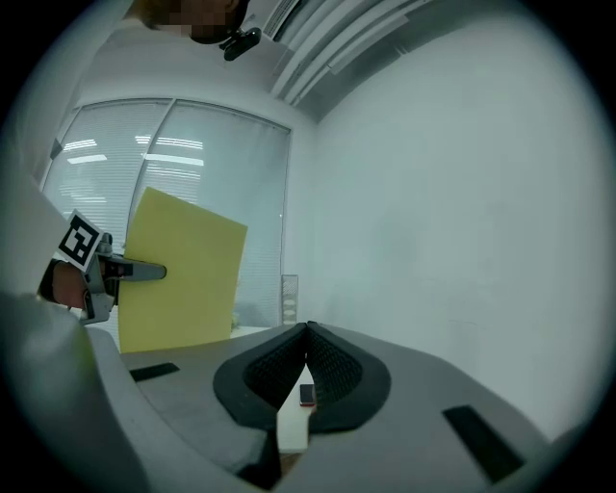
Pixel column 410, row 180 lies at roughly 63.3 centimeters from the camera.
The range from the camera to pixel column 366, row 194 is 87.1 centimeters.
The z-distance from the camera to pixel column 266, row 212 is 109.8 centimeters.
